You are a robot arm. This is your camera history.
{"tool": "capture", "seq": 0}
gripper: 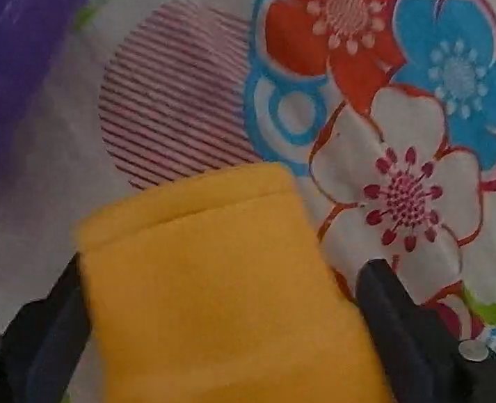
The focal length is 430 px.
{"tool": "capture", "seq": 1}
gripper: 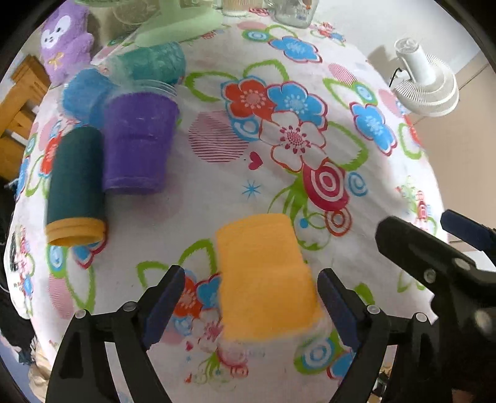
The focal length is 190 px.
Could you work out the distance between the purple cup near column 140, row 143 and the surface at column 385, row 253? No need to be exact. 16cm
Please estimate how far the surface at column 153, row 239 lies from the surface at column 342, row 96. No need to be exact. 28cm
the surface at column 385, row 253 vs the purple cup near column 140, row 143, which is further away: the purple cup near column 140, row 143
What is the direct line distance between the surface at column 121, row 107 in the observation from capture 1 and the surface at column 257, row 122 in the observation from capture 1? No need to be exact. 13cm
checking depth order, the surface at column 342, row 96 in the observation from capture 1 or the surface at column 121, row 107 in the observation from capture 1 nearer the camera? the surface at column 121, row 107 in the observation from capture 1
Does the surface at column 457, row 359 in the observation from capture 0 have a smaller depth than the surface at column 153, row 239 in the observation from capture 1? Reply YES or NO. YES
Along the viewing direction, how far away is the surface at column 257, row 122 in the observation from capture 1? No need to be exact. 18cm
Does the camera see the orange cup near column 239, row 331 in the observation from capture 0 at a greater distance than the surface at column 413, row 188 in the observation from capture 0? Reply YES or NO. NO
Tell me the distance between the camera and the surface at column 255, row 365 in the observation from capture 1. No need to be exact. 14cm
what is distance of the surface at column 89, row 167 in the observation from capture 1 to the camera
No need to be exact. 12cm
